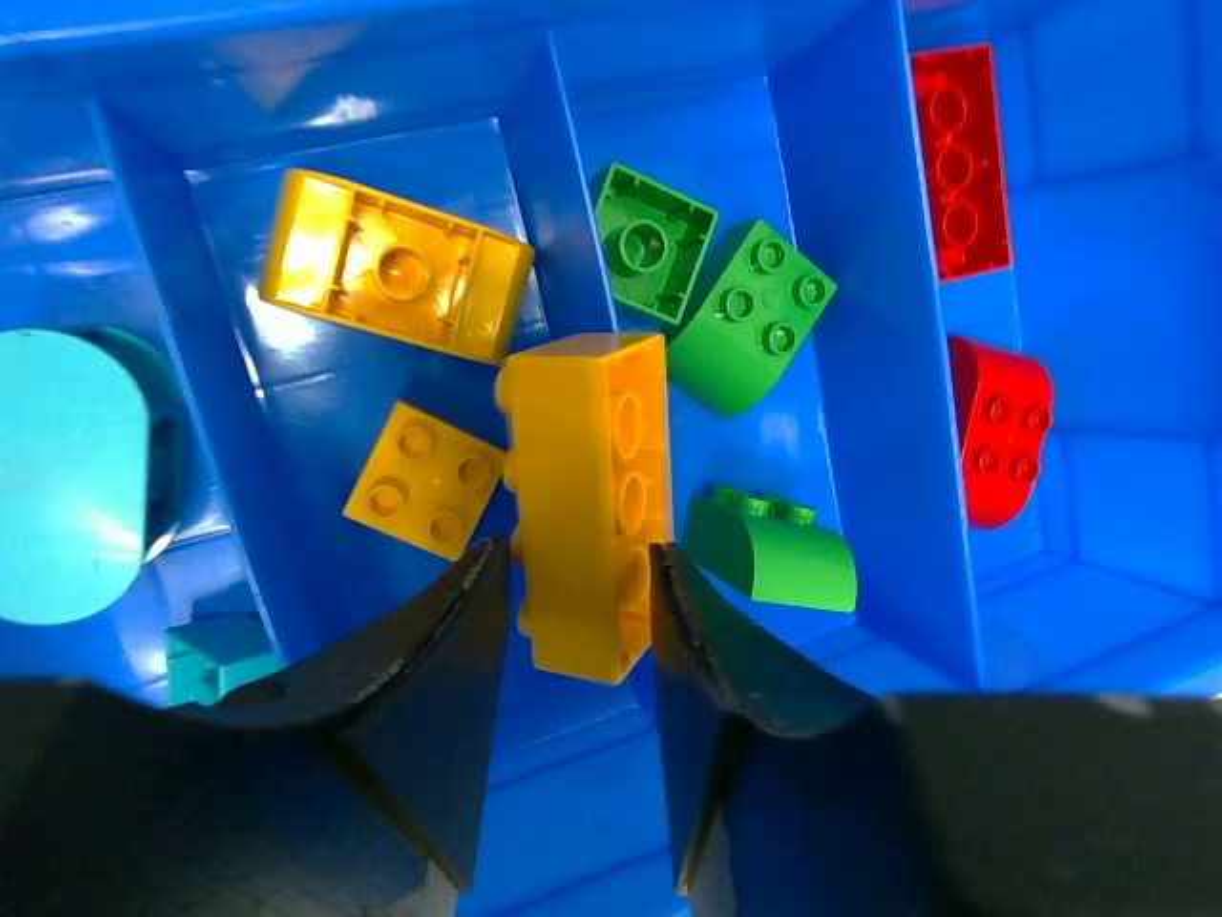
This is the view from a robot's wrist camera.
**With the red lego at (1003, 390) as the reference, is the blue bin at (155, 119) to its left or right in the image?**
left

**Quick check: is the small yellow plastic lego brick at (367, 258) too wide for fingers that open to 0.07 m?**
No.

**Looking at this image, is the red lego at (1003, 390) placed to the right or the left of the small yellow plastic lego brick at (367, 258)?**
right

